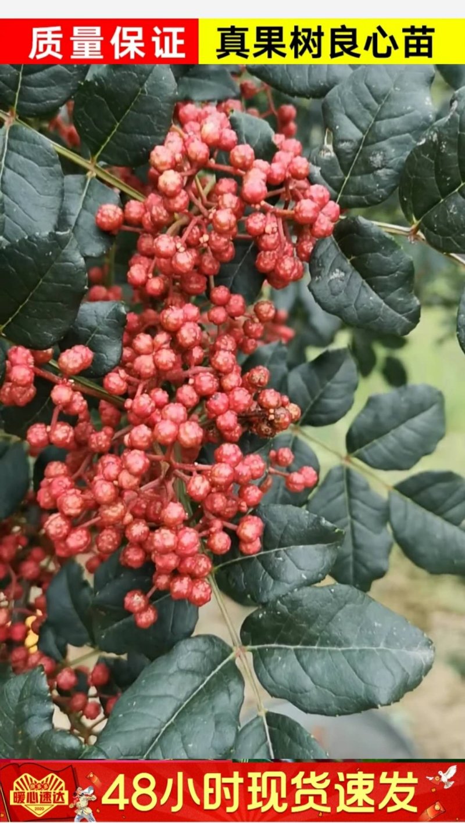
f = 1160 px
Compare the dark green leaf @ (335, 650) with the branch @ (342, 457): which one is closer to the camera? dark green leaf
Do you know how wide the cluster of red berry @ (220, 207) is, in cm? 4.2
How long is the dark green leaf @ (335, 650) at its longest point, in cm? 3.4
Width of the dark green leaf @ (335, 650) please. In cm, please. 2.3
